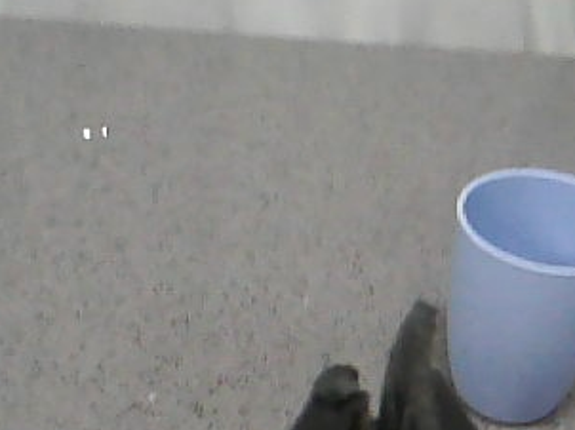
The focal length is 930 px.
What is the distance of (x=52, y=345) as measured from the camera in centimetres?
47.1

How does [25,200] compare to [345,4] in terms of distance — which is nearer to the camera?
[25,200]

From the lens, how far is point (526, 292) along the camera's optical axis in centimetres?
36.9

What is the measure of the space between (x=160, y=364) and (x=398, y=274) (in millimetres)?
143

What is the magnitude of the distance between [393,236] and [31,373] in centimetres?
21.6

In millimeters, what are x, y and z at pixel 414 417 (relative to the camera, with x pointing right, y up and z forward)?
(14, -23, 104)

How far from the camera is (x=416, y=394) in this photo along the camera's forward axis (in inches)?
4.32

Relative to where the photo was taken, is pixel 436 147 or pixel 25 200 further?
pixel 436 147

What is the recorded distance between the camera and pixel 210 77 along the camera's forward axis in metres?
0.71

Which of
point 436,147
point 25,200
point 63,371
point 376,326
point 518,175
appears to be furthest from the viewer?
point 436,147

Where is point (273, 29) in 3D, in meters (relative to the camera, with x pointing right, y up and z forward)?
(-0.011, 0.155, 0.786)

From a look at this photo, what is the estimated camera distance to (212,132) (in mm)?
645

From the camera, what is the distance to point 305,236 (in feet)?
1.81

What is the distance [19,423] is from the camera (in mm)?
430

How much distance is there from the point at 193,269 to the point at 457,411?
16.65 inches

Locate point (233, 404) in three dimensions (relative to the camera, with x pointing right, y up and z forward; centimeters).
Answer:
(-2.5, -8.8, 44.0)

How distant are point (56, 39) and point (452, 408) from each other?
0.70 meters

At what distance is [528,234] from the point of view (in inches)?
17.15

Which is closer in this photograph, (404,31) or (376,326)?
(376,326)

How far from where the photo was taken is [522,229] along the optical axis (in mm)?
435

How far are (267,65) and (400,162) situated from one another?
166 mm

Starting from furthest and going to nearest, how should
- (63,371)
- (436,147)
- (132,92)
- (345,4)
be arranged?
1. (345,4)
2. (132,92)
3. (436,147)
4. (63,371)

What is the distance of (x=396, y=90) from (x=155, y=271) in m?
0.28
